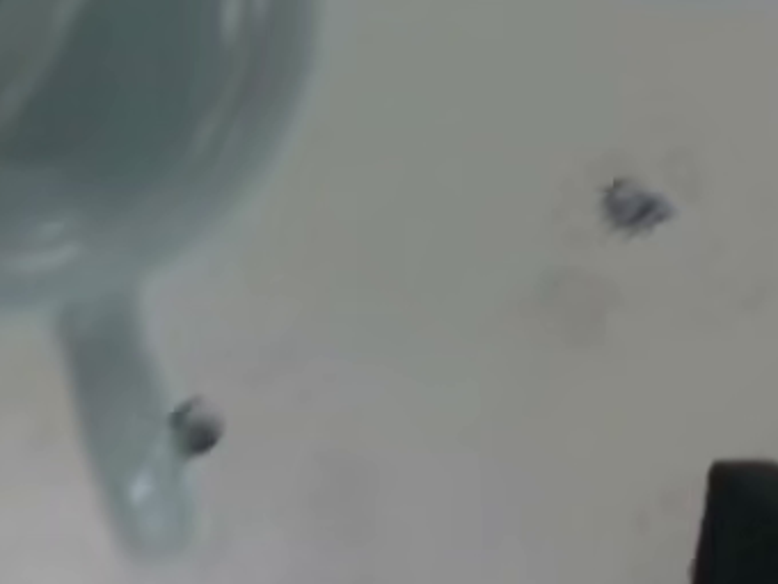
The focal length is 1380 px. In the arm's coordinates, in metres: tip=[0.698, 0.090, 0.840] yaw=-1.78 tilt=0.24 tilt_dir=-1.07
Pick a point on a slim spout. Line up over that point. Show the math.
Slim spout: pixel (131, 443)
Going straight down, the gripper lands at: (127, 205)
Gap right in the picture ≈ -0.007 m
Gap up in the picture ≈ -0.009 m
Picture right, in the arm's axes = (cos(yaw), sin(yaw)) = (cos(-1.78), sin(-1.78)) = (-0.208, -0.978)
Picture up, in the arm's axes = (-sin(yaw), cos(yaw)) = (0.978, -0.208)
Move = gap right · picture right + gap up · picture up = -0.007 · (-0.208, -0.978) + (-0.009) · (0.978, -0.208) = (-0.007, 0.009) m
Goal = tip + move = (0.698, 0.090) + (-0.007, 0.009) = (0.691, 0.099) m
Length of the move = √((-0.007)² + 0.009²) = 0.011 m
Lined up to begin with (within 0.02 m)? 0.011 < 0.02, so yes
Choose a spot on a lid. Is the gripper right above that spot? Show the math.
Lid: pixel (14, 19)
Going straight down, the gripper lands at: (127, 205)
Gap right in the picture ≈ -0.019 m
Gap up in the picture ≈ 0.041 m
Picture right, in the arm's axes = (cos(yaw), sin(yaw)) = (cos(-1.78), sin(-1.78)) = (-0.208, -0.978)
Picture up, in the arm's axes = (-sin(yaw), cos(yaw)) = (0.978, -0.208)
Move = gap right · picture right + gap up · picture up = -0.019 · (-0.208, -0.978) + 0.041 · (0.978, -0.208) = (0.044, 0.010) m
Goal = tip + move = (0.698, 0.090) + (0.044, 0.010) = (0.742, 0.100) m
Length of the move = √(0.044² + 0.010²) = 0.045 m
Lined up (within 0.02 m)? 0.045 ≥ 0.02, so no
